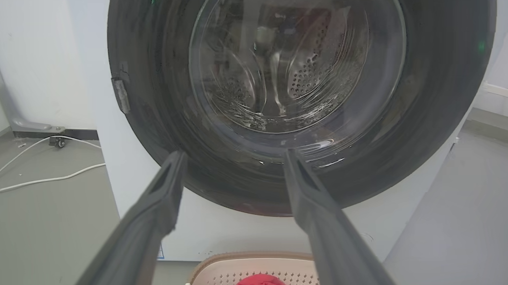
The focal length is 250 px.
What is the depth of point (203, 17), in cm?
31.9
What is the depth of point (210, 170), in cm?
39.7
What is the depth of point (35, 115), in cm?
100.3
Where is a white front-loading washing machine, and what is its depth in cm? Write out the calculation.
Position in the image: (326, 84)
Edges: (94, 114), (465, 114)
Span in pixels = 465 - 94 = 371 px
Physical span ~ 54.1 cm
Distance from the camera = focal length * physical span / span in pixels = 250 * 54.1 / 371 = 36.5 cm
